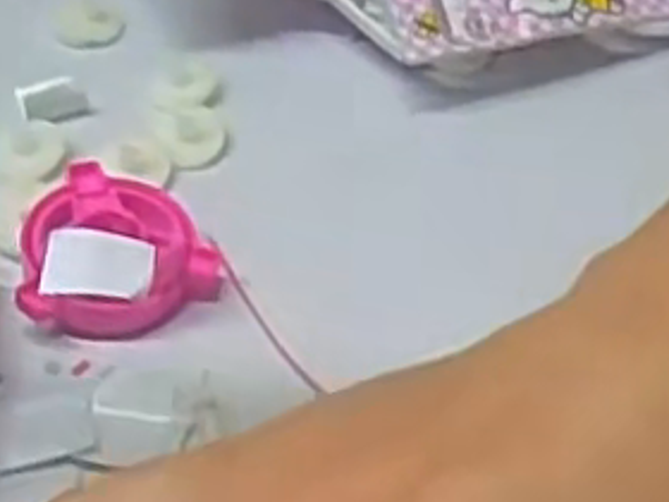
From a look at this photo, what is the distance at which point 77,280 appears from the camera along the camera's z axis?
37.6cm

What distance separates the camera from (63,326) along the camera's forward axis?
380 millimetres

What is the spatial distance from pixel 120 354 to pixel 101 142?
0.088 m

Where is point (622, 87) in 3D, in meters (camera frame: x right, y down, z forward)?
(0.096, -0.055, 0.468)

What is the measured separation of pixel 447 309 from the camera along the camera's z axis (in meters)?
0.442

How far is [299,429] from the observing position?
0.829 feet

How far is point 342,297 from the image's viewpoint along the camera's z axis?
438mm

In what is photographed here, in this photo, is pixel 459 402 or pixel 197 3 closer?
pixel 459 402

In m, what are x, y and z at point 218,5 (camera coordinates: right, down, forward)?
(-0.041, -0.087, 0.493)

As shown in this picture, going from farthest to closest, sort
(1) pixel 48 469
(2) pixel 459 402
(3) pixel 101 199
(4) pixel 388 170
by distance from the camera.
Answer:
1. (4) pixel 388 170
2. (3) pixel 101 199
3. (1) pixel 48 469
4. (2) pixel 459 402

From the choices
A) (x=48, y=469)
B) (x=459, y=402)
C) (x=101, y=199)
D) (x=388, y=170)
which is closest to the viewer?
(x=459, y=402)

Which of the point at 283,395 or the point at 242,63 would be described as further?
the point at 242,63

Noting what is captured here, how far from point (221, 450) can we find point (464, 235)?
0.206 meters

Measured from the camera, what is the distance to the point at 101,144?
43.5 cm

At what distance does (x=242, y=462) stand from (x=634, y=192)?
243 mm

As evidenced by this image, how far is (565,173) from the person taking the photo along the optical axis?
1.503ft

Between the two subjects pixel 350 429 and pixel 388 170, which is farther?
pixel 388 170

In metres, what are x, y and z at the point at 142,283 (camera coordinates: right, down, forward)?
(-0.052, 0.009, 0.380)

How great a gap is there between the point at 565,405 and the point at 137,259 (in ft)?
0.611

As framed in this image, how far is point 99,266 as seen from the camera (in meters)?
0.380

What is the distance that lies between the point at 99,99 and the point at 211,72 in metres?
0.040

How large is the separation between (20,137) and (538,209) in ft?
0.545

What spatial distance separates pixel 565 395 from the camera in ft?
0.741
